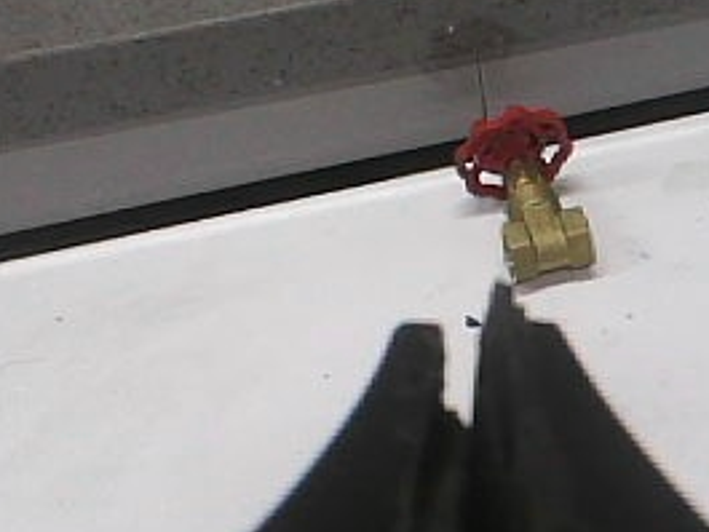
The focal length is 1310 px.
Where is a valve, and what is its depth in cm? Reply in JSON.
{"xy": [515, 151], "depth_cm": 55.8}
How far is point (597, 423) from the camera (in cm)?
9.9
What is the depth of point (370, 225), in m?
0.577
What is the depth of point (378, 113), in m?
0.597
